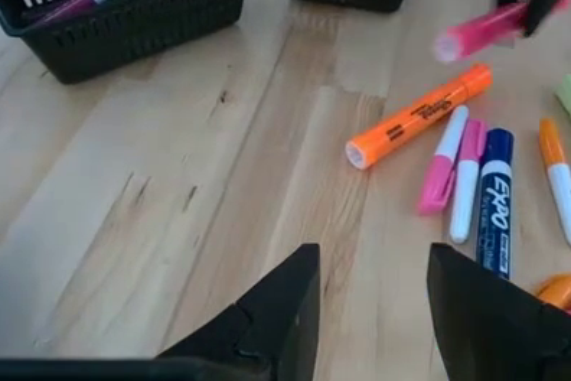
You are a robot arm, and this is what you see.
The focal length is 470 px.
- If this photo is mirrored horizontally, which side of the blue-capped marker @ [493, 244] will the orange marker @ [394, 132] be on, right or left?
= right
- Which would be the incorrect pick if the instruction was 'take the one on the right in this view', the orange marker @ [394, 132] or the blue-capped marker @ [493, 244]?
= the orange marker
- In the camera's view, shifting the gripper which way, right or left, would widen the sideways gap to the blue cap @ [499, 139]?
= left
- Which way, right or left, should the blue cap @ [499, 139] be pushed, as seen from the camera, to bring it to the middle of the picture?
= left
